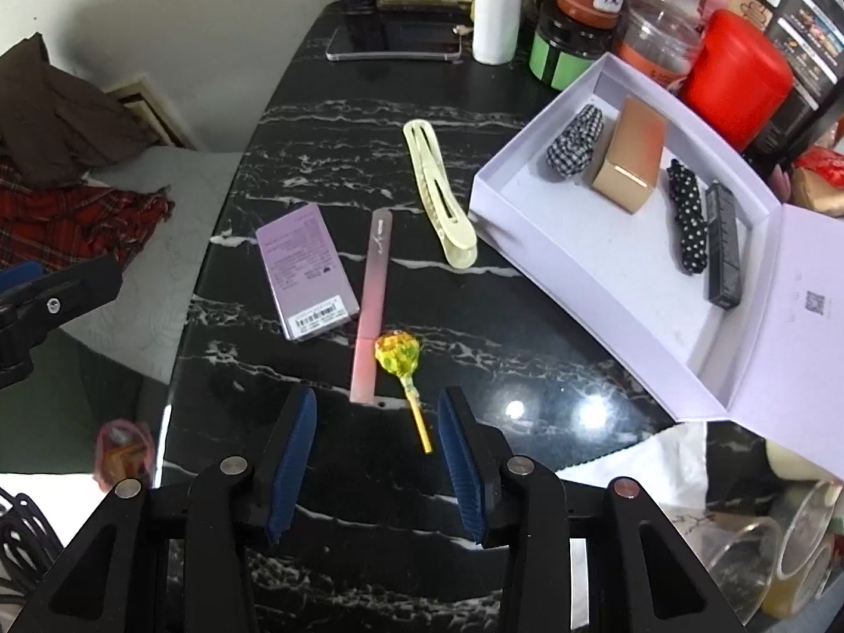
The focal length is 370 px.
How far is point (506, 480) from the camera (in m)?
0.074
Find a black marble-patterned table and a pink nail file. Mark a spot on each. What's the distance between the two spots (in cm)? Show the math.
Black marble-patterned table: at (361, 559), depth ≈ 19.6 cm
Pink nail file: at (374, 305), depth ≈ 23.4 cm
Offset across the image ≈ 16.6 cm
Depth offset = 23.4 - 19.6 = 3.8 cm
Total distance = sqrt(offset across the image^2 + depth offset^2) = sqrt(16.6^2 + 3.8^2) = 17.0 cm
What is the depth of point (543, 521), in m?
0.058
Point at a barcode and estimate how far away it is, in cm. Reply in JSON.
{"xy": [316, 317], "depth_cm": 23.3}
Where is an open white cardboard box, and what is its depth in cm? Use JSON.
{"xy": [612, 272], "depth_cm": 22.7}
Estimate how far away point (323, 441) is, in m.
0.223
